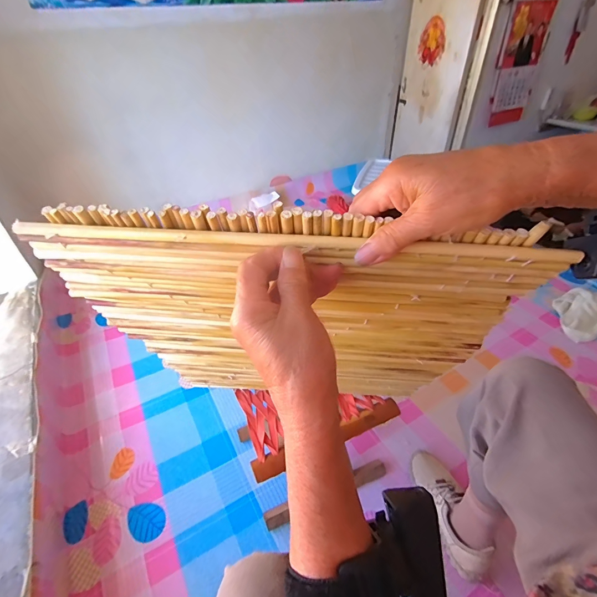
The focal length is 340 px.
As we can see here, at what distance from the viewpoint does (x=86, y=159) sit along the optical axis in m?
1.315

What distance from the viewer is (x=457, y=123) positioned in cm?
213.4

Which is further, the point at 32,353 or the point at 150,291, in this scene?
the point at 32,353

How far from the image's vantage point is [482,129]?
2.130 meters

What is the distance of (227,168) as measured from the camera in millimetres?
1647

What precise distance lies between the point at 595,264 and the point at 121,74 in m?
1.566

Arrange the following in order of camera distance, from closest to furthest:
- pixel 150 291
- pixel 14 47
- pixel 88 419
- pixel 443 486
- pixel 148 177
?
pixel 150 291 < pixel 443 486 < pixel 88 419 < pixel 14 47 < pixel 148 177

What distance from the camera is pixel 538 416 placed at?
0.439 meters

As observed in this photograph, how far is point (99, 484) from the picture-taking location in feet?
2.551

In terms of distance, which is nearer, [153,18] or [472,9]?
[153,18]

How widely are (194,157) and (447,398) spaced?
4.683 ft

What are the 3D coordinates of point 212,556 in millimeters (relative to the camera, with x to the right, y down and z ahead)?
(-171, 511, 673)

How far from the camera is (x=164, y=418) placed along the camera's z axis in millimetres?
890

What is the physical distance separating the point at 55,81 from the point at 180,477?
1.327 m

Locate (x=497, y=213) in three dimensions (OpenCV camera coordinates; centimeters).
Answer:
(11.8, -5.0, 20.2)

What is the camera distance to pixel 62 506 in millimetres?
725

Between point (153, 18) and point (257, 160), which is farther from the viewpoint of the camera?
point (257, 160)

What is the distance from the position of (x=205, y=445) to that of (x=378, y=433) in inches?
16.73

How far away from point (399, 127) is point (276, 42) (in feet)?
4.270

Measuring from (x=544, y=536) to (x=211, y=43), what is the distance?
1702 mm

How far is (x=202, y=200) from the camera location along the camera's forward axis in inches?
64.84

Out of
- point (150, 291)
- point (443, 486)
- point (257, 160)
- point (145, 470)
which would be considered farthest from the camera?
point (257, 160)

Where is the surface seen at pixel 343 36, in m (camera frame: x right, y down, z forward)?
(0.190, -1.096, 1.422)
